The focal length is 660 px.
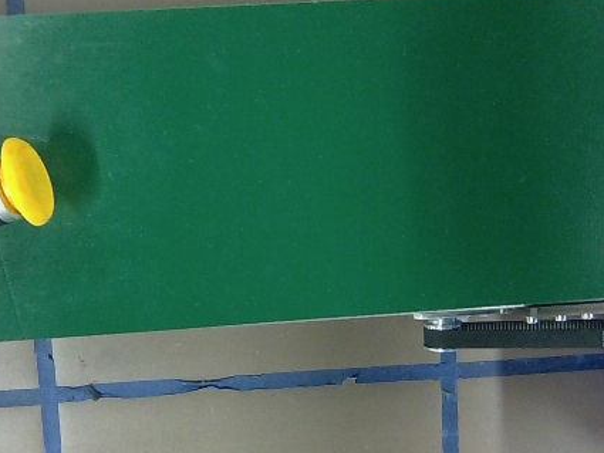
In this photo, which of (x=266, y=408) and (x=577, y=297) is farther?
(x=266, y=408)

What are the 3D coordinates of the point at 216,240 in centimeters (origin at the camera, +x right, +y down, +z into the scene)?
(-3.9, 0.7, 30.3)

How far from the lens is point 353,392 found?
0.385 meters

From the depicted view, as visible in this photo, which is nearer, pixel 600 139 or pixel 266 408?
pixel 600 139

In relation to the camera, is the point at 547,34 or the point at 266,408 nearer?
the point at 547,34

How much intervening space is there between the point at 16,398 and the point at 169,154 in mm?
181

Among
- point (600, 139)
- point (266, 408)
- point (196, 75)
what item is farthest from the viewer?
point (266, 408)

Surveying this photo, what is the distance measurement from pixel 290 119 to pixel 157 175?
6.6 cm

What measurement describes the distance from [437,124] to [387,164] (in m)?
0.029

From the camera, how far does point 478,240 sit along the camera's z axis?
12.36 inches

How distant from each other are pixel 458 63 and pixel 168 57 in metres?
0.132

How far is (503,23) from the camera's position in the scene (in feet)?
1.012

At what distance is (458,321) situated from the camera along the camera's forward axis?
349 millimetres

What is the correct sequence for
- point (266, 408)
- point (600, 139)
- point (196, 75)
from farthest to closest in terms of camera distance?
point (266, 408) → point (600, 139) → point (196, 75)

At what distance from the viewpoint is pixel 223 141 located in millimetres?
301

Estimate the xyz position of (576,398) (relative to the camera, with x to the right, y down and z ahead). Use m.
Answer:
(0.165, 0.104, 0.398)

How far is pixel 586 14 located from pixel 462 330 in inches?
6.38

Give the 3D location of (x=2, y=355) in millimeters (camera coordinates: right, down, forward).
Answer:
(-171, 74, 366)

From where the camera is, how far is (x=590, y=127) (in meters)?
0.317

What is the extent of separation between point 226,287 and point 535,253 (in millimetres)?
147

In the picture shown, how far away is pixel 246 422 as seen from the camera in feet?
1.249

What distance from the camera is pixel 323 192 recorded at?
306 millimetres

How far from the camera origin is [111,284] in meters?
0.299
